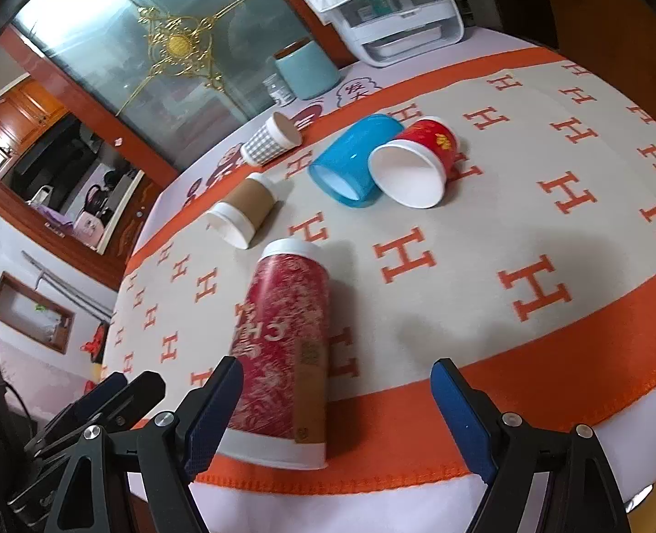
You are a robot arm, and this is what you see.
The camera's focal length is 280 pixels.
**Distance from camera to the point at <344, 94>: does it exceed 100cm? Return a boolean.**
False

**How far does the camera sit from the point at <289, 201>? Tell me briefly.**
Depth: 38cm.

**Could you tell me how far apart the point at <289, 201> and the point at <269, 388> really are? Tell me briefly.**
Straight line: 27cm.

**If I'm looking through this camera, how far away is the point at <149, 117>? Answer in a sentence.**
The depth is 68cm.

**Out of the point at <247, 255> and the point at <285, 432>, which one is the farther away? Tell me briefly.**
The point at <247, 255>.

